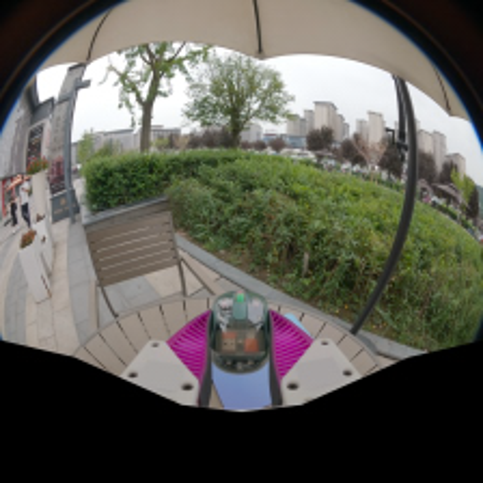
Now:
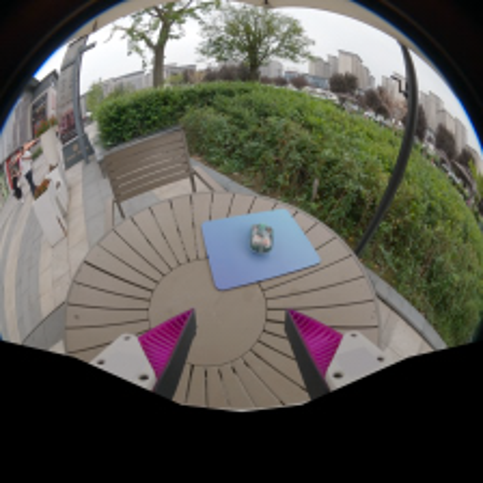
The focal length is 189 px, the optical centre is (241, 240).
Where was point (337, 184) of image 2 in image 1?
[328, 255]
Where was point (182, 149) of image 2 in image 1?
[169, 233]
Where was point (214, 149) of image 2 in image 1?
[199, 225]
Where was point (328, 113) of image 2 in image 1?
[311, 177]
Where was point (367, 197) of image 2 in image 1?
[361, 264]
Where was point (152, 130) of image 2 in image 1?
[137, 199]
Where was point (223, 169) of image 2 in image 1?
[208, 246]
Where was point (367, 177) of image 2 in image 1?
[359, 244]
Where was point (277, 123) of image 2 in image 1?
[262, 197]
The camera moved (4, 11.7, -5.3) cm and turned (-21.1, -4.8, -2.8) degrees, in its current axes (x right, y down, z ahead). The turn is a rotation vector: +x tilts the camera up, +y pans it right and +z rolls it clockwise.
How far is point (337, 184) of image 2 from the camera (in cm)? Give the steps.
Same point in image 1: (328, 255)
Lens distortion: too large to triangulate
Depth ≈ 138.9 cm
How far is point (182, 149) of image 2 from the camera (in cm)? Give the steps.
Same point in image 1: (169, 233)
Lens distortion: too large to triangulate
Depth ≈ 93.0 cm
